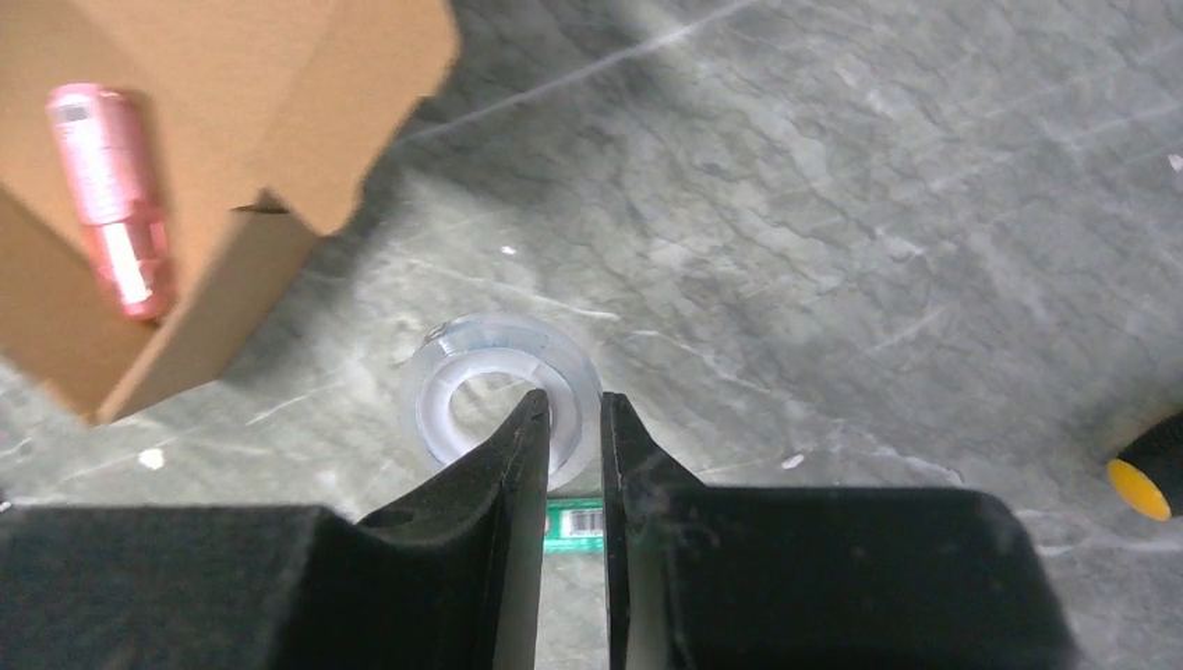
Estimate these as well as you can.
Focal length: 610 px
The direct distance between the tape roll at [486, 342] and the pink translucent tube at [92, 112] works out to 18.5 cm.
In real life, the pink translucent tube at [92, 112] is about 8.5 cm long.
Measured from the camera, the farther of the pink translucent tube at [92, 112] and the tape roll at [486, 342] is the pink translucent tube.
